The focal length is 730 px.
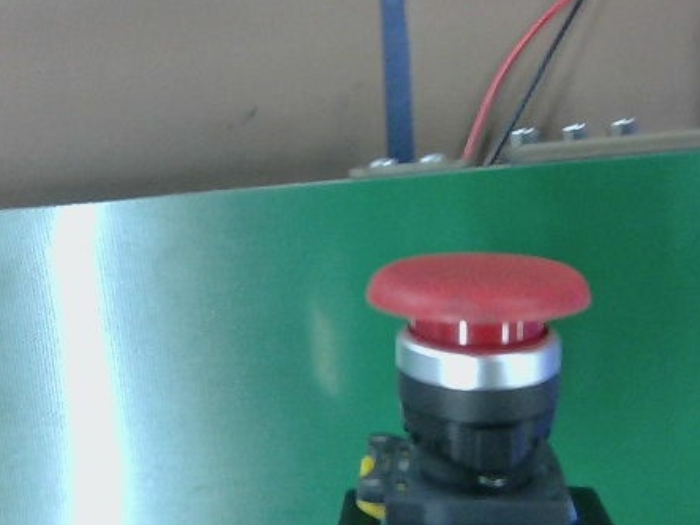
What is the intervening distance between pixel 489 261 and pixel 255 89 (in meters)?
0.162

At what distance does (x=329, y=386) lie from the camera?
21.6 cm

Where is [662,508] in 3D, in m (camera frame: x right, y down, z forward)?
(0.091, 0.072, 0.207)

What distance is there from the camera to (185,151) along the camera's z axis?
0.287m

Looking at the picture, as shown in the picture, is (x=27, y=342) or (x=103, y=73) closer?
(x=27, y=342)

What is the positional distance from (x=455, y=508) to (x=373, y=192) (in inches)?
4.07

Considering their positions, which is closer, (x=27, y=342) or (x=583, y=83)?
(x=27, y=342)

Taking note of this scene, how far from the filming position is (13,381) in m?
0.225

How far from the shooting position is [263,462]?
219 mm

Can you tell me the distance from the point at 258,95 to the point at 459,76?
7.6cm

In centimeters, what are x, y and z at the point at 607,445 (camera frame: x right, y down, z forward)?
(7.5, 5.3, 20.8)

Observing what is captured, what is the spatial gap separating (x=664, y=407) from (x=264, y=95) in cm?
17.9

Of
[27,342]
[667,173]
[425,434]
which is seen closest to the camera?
[425,434]

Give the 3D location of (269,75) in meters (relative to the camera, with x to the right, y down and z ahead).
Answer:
(-0.030, -0.071, 0.281)

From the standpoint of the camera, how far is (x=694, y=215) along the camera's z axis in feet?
0.663

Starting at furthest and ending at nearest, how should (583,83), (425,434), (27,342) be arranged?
(583,83) → (27,342) → (425,434)

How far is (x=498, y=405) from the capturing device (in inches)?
5.07

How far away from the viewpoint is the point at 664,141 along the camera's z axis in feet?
0.670

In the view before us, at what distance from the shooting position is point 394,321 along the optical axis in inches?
8.38

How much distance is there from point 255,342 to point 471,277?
0.095 m

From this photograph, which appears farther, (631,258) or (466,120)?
(466,120)

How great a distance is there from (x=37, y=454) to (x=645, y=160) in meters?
0.197

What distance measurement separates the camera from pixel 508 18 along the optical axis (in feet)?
0.887
